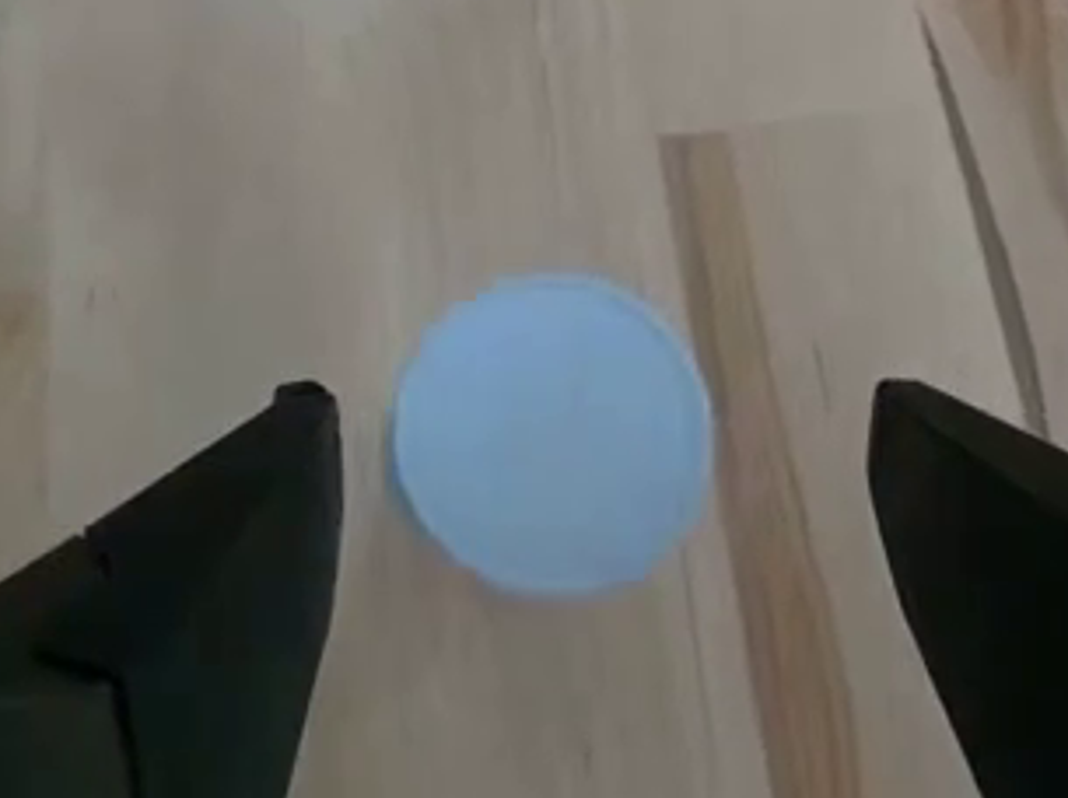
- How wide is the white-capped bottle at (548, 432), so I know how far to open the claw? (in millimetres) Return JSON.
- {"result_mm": 26}
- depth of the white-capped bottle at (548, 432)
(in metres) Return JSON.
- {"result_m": 0.091}
